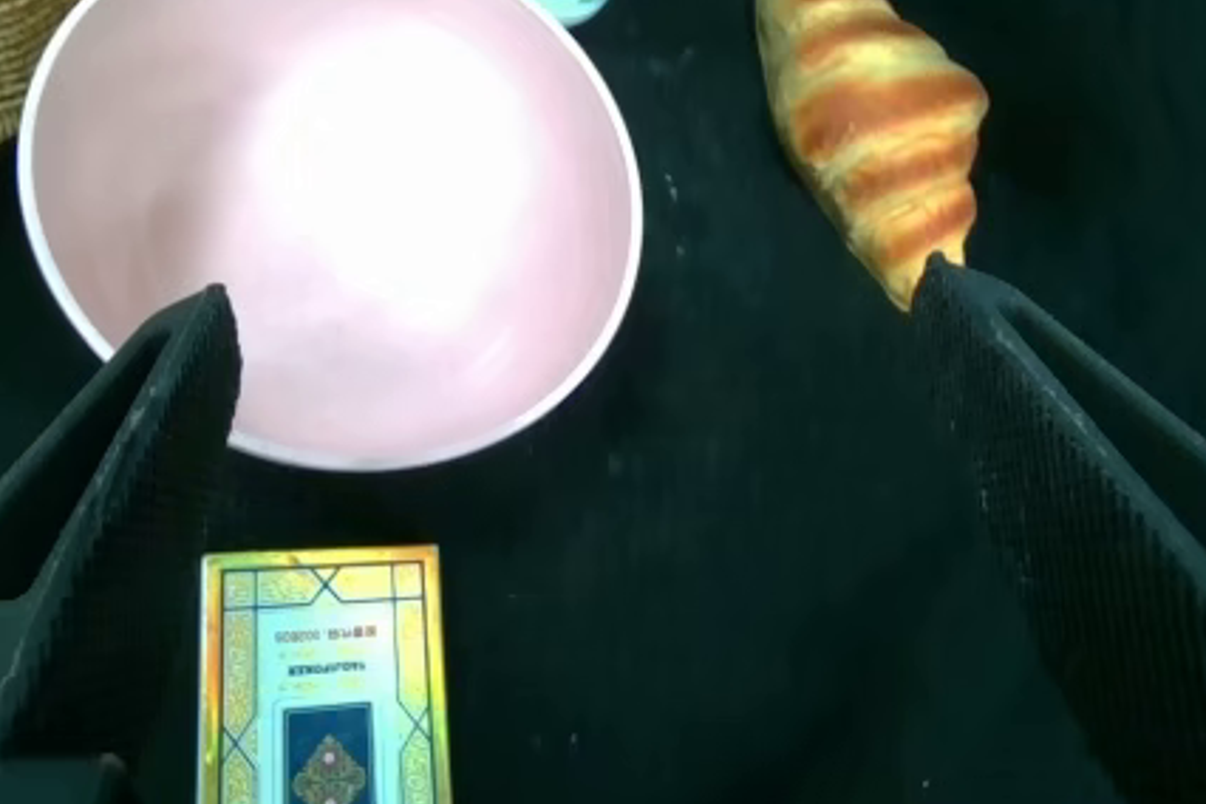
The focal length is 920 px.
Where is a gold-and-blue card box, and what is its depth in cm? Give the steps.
Position in the image: (326, 692)
Edge pixels: (200, 697), (444, 687)
Apparent size = sqrt((444 - 200)^2 + (697 - 687)^2) = 244 px
Actual size ≈ 5.9 cm
Depth = focal length * actual size / apparent size = 920 * 5.9 / 244 = 22.2 cm
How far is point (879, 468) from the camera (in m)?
0.317
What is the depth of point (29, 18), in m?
0.232
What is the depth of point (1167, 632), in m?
0.075
